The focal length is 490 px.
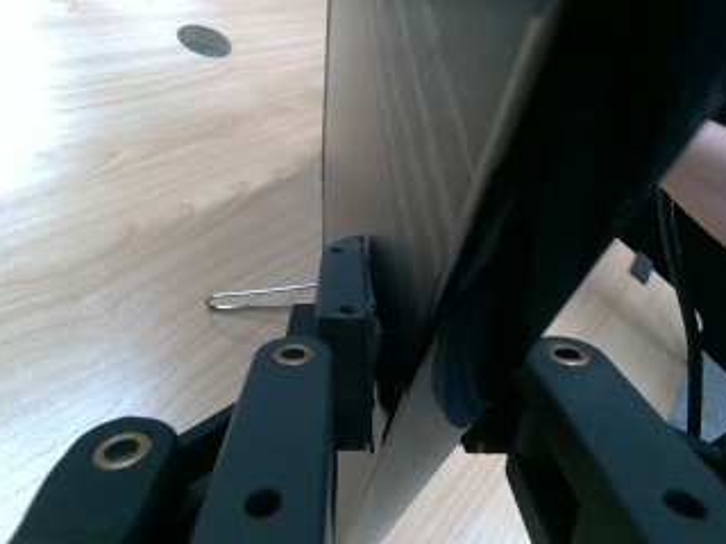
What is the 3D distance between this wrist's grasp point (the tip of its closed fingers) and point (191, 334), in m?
0.203

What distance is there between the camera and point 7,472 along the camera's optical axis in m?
0.210

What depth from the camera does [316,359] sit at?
0.247ft

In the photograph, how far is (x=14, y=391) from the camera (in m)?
0.229

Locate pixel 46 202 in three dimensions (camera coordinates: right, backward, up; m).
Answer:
(-0.192, -0.292, 0.042)

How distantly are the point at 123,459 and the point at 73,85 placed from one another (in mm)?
386

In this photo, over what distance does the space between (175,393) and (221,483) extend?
0.745ft

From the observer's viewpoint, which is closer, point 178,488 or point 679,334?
point 178,488

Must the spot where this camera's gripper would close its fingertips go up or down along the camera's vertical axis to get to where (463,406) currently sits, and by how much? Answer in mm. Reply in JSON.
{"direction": "down", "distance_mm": 18}

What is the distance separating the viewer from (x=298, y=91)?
1.517 ft

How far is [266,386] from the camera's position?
0.069 m

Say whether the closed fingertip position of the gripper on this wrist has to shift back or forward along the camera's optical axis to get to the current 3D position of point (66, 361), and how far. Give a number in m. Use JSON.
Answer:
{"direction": "forward", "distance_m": 0.134}

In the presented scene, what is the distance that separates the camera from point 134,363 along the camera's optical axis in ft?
0.850

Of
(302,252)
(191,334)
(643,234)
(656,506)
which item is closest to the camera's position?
(656,506)

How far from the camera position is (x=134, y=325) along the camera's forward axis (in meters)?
0.271

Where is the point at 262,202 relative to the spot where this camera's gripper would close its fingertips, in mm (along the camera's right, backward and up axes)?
(-82, -251, 53)

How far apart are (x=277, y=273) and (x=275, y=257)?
0.52 inches

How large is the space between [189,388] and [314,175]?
8.08 inches

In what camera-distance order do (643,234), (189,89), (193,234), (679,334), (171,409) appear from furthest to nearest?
(643,234), (679,334), (189,89), (193,234), (171,409)

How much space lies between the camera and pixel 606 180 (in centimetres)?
4.3

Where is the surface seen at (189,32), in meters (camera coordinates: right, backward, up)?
(-0.161, -0.450, 0.222)

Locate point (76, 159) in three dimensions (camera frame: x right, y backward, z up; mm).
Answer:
(-190, -319, 74)

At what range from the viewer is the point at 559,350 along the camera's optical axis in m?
0.079

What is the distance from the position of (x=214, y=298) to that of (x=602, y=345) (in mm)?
322

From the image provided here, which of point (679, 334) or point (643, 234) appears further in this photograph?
point (643, 234)

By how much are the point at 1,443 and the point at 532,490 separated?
0.239m

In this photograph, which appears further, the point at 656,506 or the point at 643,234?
the point at 643,234
